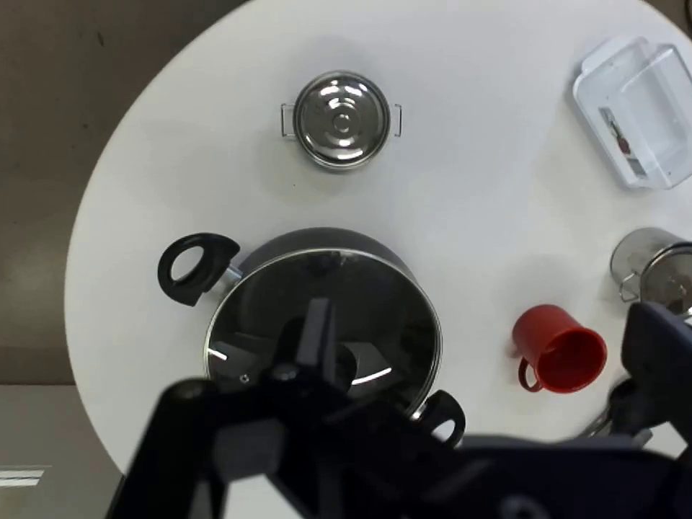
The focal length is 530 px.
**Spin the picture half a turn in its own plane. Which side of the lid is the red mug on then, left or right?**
left

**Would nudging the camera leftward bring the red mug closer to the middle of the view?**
no

